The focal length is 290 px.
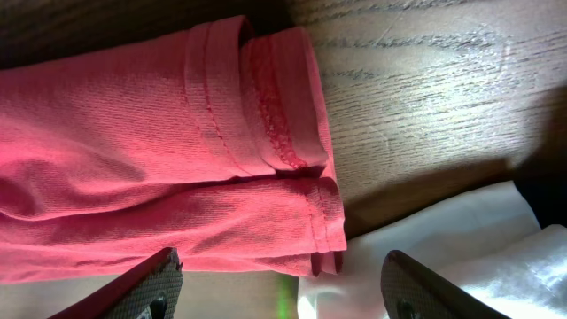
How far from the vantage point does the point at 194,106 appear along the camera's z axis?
0.079m

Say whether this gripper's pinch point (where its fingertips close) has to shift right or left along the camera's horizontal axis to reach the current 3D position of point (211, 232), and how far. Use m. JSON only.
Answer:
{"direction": "left", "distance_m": 0.030}

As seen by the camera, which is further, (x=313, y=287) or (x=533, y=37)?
(x=313, y=287)

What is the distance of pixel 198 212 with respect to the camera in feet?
0.380

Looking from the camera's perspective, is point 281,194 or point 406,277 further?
point 281,194

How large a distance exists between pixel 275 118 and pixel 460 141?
80 millimetres

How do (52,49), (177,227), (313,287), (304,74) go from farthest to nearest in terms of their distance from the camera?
(313,287) → (177,227) → (52,49) → (304,74)

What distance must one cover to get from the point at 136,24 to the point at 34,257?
0.146 meters

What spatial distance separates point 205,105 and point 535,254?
0.133 m

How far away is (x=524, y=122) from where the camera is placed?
4.11 inches

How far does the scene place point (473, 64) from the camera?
0.296 feet

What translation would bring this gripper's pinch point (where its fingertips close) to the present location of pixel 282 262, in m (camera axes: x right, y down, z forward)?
(0.001, 0.019, 0.055)

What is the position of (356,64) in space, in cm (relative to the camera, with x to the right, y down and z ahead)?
(2.5, -3.1, 9.3)

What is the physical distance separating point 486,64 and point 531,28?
13mm

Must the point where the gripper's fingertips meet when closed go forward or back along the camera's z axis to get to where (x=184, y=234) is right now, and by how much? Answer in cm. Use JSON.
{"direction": "forward", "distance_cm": 2.9}

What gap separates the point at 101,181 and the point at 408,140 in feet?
0.394

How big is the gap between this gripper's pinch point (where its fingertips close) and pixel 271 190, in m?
0.027

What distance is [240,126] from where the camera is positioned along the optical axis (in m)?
0.081

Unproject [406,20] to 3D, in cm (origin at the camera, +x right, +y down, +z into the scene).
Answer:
(3.6, -4.0, 8.3)

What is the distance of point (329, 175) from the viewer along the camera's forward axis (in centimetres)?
11.3

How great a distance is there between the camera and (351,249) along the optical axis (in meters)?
0.165

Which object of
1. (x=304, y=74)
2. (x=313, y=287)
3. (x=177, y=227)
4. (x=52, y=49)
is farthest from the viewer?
(x=313, y=287)

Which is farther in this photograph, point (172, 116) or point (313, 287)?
point (313, 287)

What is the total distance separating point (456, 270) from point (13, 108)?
6.83 inches

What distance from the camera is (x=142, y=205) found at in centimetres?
12.3

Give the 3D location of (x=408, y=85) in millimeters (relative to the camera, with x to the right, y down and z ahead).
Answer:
(43, -25, 97)

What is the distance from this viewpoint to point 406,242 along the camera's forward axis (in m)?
0.152
